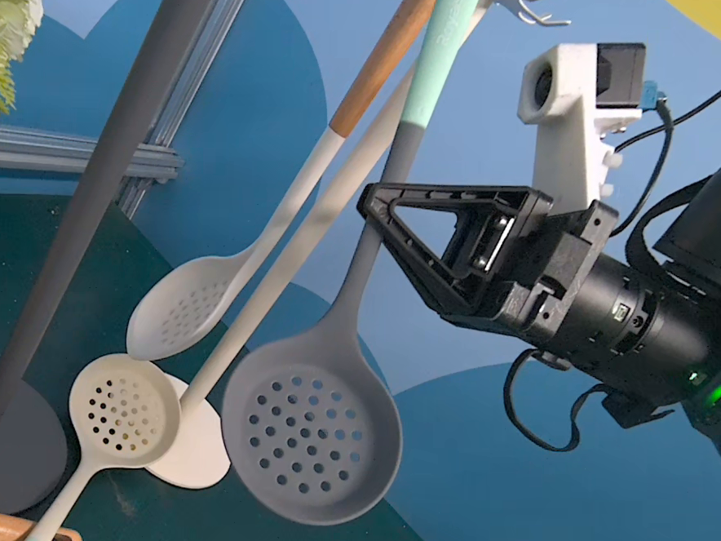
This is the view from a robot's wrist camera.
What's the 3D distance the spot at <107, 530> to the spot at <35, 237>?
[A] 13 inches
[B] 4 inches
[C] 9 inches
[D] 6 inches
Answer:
[A] 13 inches
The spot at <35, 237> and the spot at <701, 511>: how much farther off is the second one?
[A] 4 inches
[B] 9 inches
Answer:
[A] 4 inches
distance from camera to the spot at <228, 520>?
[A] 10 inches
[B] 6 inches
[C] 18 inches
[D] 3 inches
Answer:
[C] 18 inches
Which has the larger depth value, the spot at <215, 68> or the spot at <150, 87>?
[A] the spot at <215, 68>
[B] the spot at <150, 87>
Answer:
[A] the spot at <215, 68>
